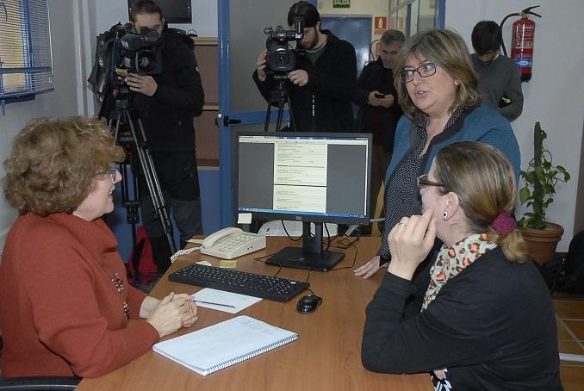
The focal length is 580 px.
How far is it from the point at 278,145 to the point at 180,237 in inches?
72.0

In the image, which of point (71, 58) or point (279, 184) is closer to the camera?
point (279, 184)

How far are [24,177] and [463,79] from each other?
53.8 inches

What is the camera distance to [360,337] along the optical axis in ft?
4.75

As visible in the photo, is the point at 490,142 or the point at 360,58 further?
the point at 360,58

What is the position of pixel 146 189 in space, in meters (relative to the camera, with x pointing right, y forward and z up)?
(-0.87, 3.47, 0.04)

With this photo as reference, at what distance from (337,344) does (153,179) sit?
196 cm

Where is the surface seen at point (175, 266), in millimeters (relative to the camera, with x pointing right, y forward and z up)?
(-406, 2008, -247)

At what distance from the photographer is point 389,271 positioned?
134 centimetres

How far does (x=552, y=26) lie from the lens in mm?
4238

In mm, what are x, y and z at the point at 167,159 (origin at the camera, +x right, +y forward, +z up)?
(-731, 3393, 210)

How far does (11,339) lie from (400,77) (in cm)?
144

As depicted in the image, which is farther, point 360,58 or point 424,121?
point 360,58

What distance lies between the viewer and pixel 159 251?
3.53 m

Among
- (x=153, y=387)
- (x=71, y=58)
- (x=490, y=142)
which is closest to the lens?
(x=153, y=387)

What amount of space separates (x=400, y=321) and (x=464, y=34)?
350 centimetres

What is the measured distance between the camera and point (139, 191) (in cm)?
343

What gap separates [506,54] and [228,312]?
3441 millimetres

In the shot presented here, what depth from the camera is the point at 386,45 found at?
425 centimetres

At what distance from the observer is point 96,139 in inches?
56.5

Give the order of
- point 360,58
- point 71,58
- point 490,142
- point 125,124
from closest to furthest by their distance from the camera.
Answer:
point 490,142 → point 125,124 → point 71,58 → point 360,58

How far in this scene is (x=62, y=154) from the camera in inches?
54.2

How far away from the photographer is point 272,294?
168 cm
